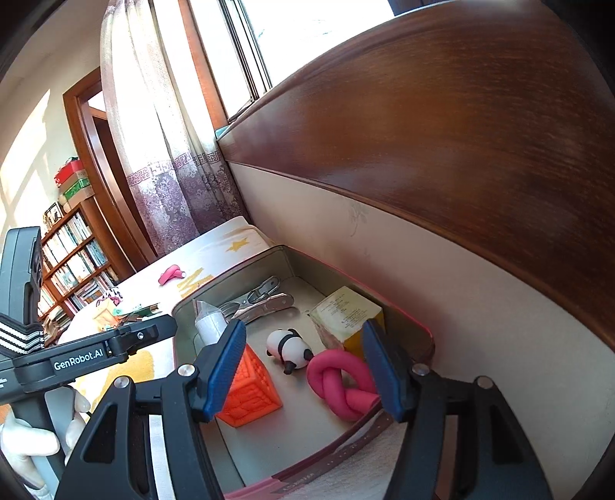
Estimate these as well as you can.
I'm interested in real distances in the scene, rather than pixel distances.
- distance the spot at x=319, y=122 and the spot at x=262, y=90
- 0.515 m
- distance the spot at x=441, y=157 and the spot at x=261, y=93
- 0.619 m
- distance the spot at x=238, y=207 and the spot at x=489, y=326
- 1.077 m
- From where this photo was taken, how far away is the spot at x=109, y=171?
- 1.381 m
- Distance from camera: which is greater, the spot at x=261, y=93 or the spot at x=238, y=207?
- the spot at x=238, y=207
